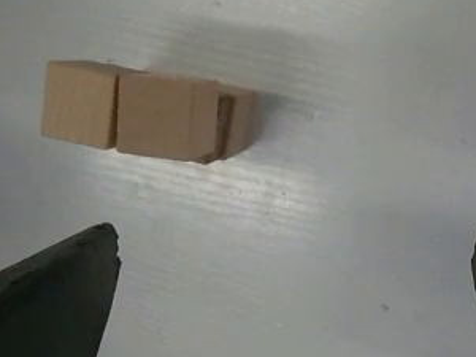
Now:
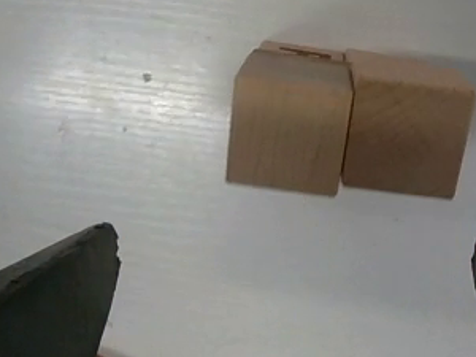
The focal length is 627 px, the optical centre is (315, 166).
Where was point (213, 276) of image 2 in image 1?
[144, 228]
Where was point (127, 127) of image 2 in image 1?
hidden
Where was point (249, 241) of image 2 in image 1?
[173, 201]
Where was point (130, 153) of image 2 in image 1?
hidden
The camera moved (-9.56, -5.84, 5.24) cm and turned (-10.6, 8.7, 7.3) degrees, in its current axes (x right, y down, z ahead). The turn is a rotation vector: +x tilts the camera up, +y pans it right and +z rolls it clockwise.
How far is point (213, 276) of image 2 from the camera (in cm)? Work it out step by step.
In image 1: (144, 228)
Lens distortion: small
With the camera's turn undone = (144, 228) rotated by (10.6, -8.7, -7.3) degrees = (40, 141)
Disparity in x = 40 − 213 = -173 px
Pixels from centre = 40 − 315 = -275 px
Depth = (focal length × move right − pixels from centre × move ahead) / disparity = (627 × (-9.56) − (-275) × 5.24) / (-173) = (-5994.12 − (-1441)) / (-173) = -4553.12 / (-173) = 26.3 cm
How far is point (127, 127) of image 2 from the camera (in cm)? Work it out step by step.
In image 1: hidden, so can't triangulate
Depth ≈ 23.8 cm
